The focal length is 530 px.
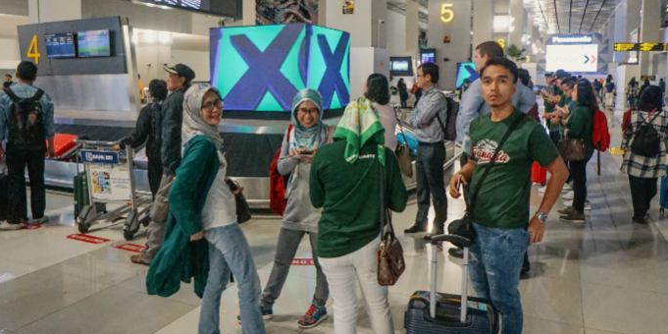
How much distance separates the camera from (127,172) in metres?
5.65

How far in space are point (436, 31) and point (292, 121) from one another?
17035 millimetres

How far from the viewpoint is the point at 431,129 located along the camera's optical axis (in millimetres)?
5059

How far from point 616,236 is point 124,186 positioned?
527cm

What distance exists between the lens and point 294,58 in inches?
310

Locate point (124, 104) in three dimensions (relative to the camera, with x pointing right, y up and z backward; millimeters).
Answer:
(-3793, 1128, -9536)

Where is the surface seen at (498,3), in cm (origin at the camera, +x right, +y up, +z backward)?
(868, 864, -2814)

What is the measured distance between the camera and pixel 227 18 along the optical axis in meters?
19.0

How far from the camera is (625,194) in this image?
7.94 m

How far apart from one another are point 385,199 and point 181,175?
3.39 feet

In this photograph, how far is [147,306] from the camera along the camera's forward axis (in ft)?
12.8

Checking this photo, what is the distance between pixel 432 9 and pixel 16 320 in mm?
17776

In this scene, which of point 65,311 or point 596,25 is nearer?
point 65,311

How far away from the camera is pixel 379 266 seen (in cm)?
251

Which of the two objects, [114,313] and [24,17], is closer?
[114,313]

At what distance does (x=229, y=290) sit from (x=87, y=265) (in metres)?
1.47

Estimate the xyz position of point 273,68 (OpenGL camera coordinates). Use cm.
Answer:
(-91, 147, -788)

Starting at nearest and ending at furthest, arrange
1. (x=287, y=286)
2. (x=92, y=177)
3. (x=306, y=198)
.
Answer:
(x=306, y=198)
(x=287, y=286)
(x=92, y=177)

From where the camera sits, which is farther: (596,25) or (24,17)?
(596,25)

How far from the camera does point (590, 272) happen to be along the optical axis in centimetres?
465

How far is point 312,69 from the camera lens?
8113 millimetres

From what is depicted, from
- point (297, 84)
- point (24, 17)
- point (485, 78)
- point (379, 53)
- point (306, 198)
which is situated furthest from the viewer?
point (24, 17)

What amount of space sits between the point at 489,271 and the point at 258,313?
1248 mm
